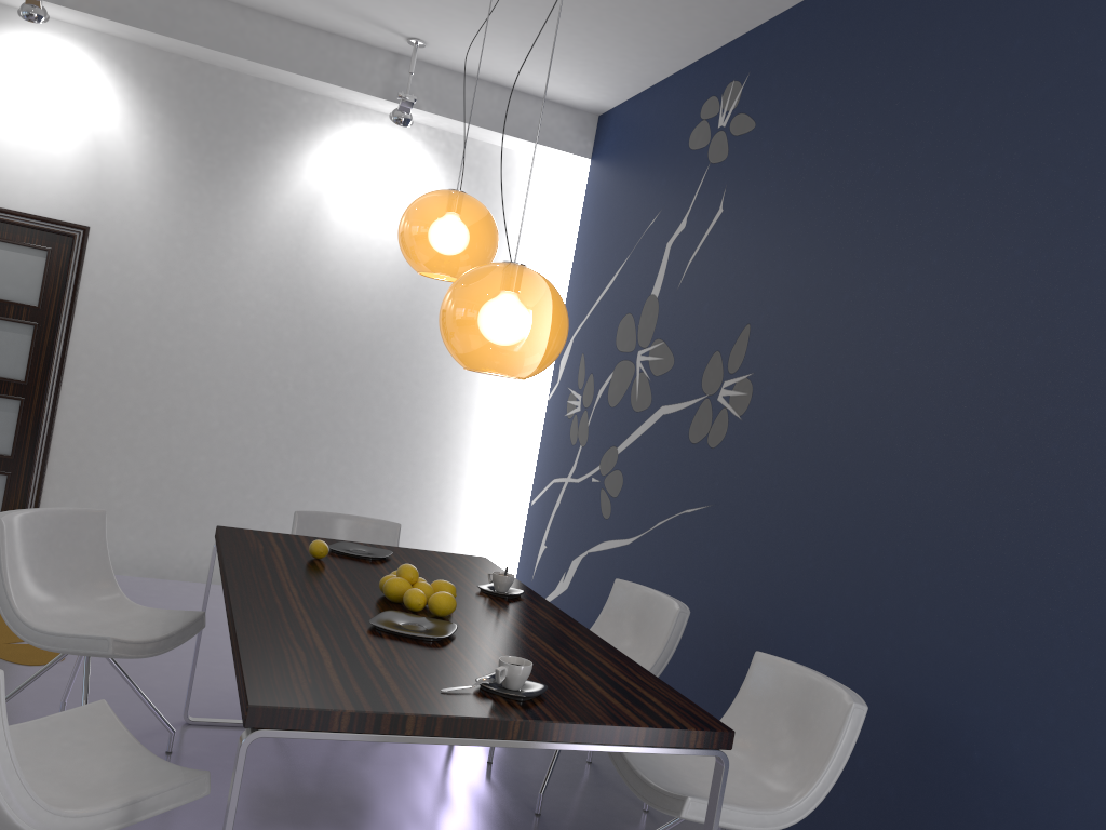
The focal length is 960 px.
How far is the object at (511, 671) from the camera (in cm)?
227.1
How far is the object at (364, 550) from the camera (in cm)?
372.3
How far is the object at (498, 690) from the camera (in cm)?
228.1
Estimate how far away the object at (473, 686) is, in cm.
222.2
